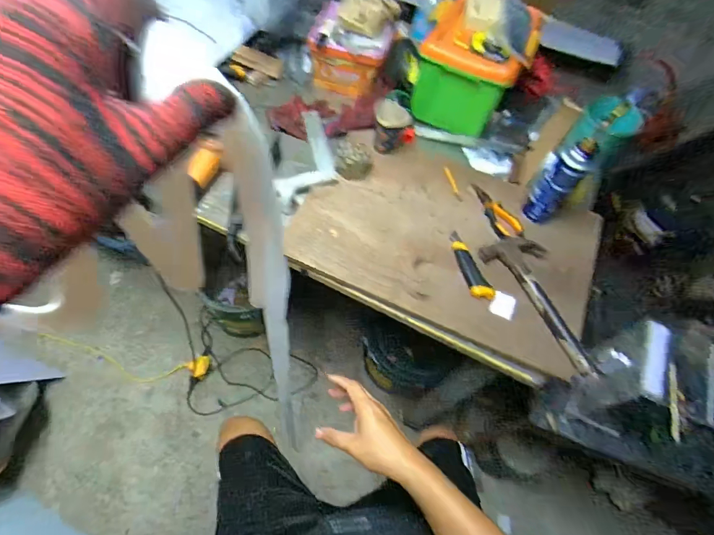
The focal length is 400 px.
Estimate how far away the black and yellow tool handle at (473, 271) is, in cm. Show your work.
Edge pixels: (450, 236), (491, 300)
Actual size ≈ 15.1 cm
Size in pixels = √((491 − 450)² + (300 − 236)²) = 76 px
Depth = focal length × actual size / size in pixels = 400 × 15.1 / 76 = 79.5 cm
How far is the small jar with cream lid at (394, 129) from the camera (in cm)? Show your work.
Edge pixels: (388, 97), (388, 153)
Actual size ≈ 13.0 cm
Size in pixels = 153 − 97 = 56 px
Depth = focal length × actual size / size in pixels = 400 × 13.0 / 56 = 92.9 cm
